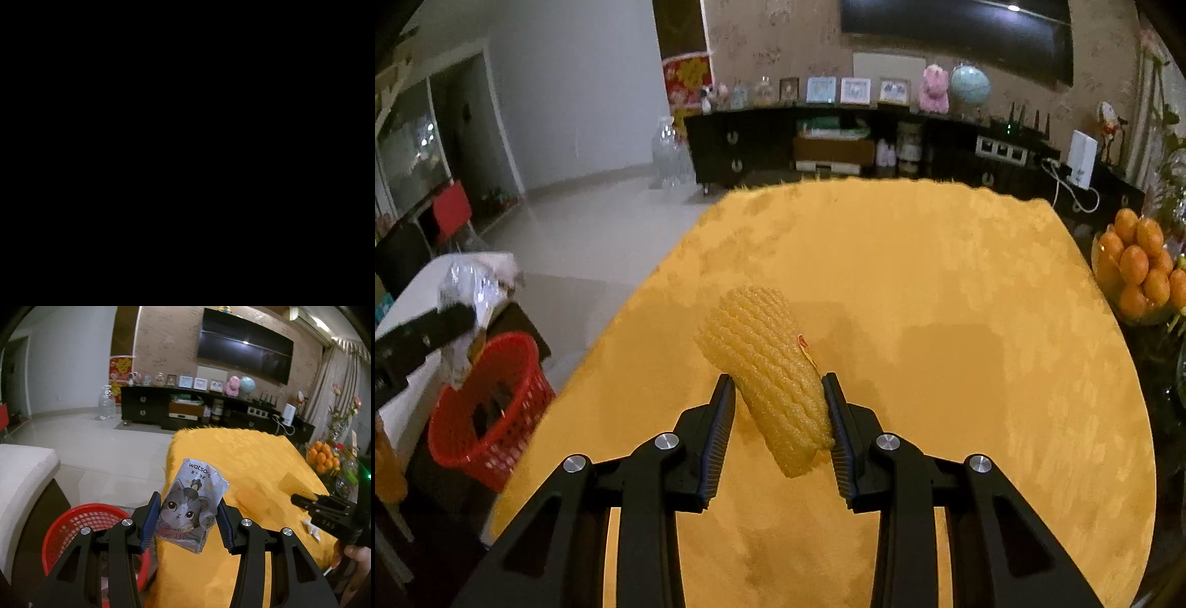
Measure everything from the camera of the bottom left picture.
Operator: Which is further into the scene, the yellow table seen at (255, 464) or the dark TV cabinet seen at (209, 410)?
Robot: The dark TV cabinet.
Operator: Camera-to-surface at (113, 392) range? Round it.
Robot: 62 inches.
Operator: Depth estimate for the surface at (277, 427), please. Round it.
Robot: 52 inches.
Operator: Now find how far the dark TV cabinet seen at (209, 410) is from the yellow table seen at (255, 464). Round it.
Robot: 49 inches.
Operator: Which sits in front relative to the camera, the surface at (290, 487) or the surface at (212, 500)?
Robot: The surface at (212, 500).
Operator: Tell me the distance from the viewpoint to the surface at (164, 578). Round it.
Robot: 6 inches.
Operator: Does the camera see the surface at (246, 529) from a shorter distance than the surface at (99, 511)? Write 1 for yes and 0 for no.
Robot: 1
